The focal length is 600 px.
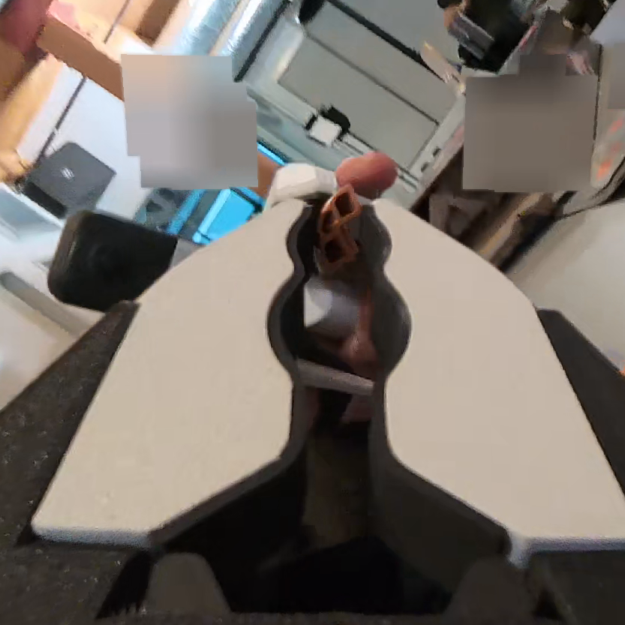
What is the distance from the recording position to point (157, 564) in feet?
0.214

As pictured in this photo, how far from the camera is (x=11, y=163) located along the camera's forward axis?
440.2cm

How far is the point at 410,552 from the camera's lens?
80mm

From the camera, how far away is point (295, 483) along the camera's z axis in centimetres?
7.7

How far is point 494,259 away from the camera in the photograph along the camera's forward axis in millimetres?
443

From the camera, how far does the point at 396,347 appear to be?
9.7 cm
